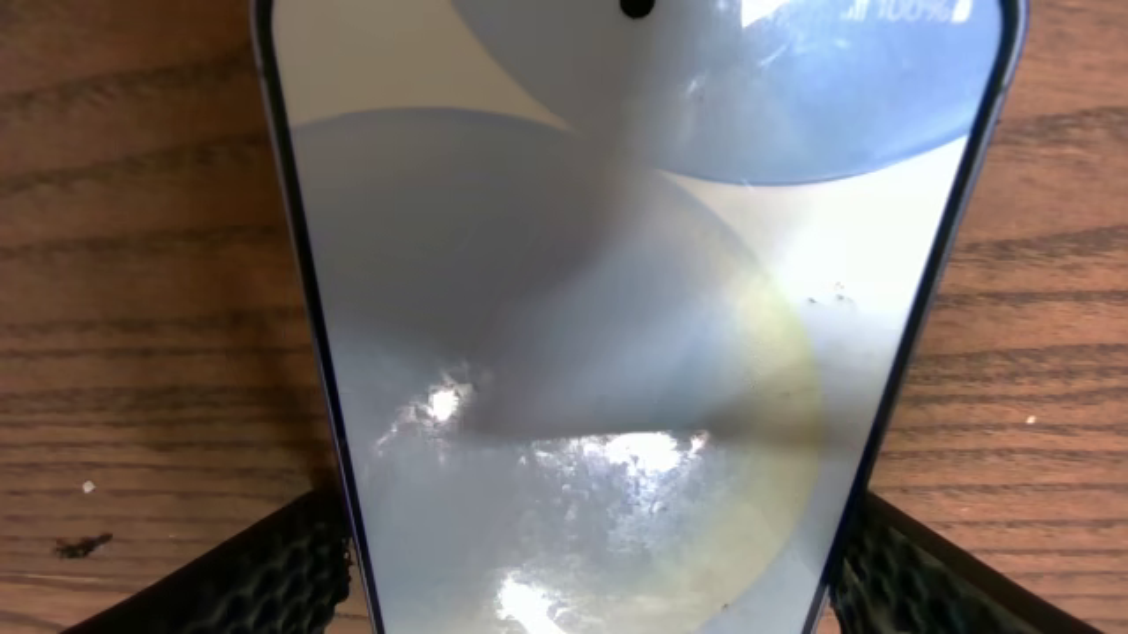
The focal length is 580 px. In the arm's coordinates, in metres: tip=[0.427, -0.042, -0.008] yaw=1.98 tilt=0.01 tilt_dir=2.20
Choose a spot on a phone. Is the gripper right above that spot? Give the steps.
Phone: at (628, 192)
Where the gripper would land: (560, 520)
Offset right in the picture ~ 0.007 m
Offset up in the picture ~ 0.058 m
Picture right, in the arm's axes = (cos(yaw), sin(yaw)) = (cos(1.98), sin(1.98)) = (-0.398, 0.917)
Picture up, in the arm's axes = (-sin(yaw), cos(yaw)) = (-0.917, -0.398)
Move = offset right * picture right + offset up * picture up = 0.007 * (-0.398, 0.917) + 0.058 * (-0.917, -0.398) = (-0.056, -0.017) m
Target = tip + move = (0.427, -0.042) + (-0.056, -0.017) = (0.371, -0.059) m
Length of the move = sqrt((-0.056)**2 + (-0.017)**2) = 0.059 m
Lined up (within 0.02 m)? 0.059 >= 0.02, so no
